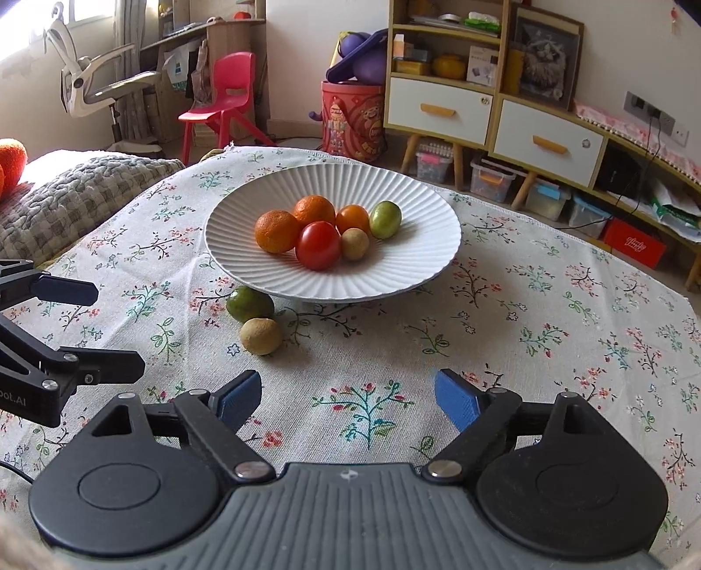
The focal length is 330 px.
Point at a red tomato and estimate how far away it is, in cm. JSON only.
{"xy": [318, 246], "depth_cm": 23.6}
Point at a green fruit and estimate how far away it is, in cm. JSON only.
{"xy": [249, 304], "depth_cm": 20.8}
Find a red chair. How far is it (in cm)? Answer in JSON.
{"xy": [218, 97], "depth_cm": 123.6}
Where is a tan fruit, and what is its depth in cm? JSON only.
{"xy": [261, 336], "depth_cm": 19.4}
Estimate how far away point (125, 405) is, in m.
0.07
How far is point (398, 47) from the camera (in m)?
0.84
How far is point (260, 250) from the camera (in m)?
0.25
